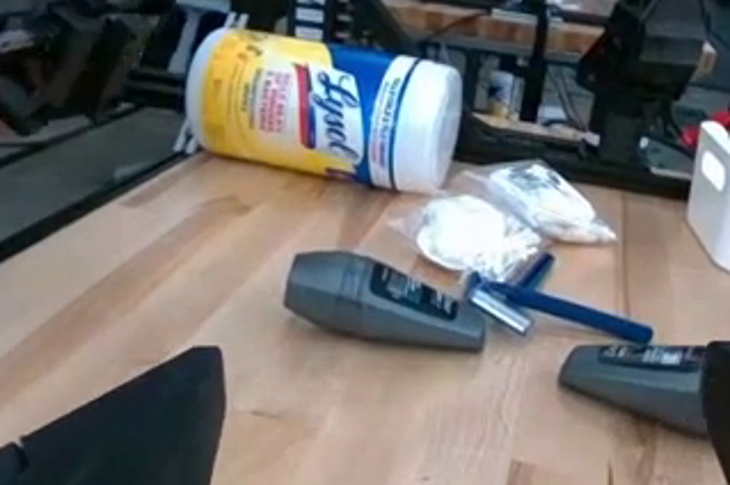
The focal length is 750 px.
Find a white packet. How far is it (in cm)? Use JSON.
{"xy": [522, 186], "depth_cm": 55.4}
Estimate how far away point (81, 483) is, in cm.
6.7
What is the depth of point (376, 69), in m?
0.581
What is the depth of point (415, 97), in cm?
57.2
